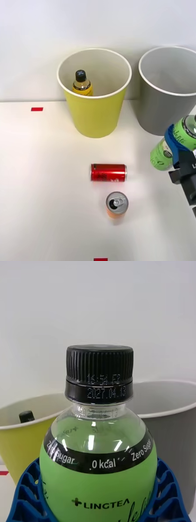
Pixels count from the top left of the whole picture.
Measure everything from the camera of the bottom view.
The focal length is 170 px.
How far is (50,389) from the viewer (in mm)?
445

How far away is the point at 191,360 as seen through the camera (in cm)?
36.7

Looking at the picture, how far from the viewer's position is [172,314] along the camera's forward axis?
349 millimetres

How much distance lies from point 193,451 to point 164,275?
0.33 m

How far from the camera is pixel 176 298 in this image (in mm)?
339

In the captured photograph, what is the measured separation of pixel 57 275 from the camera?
365 millimetres

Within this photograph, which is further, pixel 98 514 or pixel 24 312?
pixel 24 312

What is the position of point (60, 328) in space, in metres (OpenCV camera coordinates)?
(-0.086, -0.144, 0.396)

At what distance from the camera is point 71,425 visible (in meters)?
0.09

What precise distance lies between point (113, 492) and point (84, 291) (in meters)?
0.39

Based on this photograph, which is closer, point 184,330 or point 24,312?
point 184,330

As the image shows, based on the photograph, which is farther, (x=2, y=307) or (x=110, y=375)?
(x=2, y=307)

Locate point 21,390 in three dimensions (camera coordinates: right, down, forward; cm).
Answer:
(-20.6, -0.2, 46.0)

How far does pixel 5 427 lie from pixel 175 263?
0.42m

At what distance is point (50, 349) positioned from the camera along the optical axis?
1.361 feet

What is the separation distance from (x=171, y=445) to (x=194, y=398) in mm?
111

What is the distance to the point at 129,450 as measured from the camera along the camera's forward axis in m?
0.08
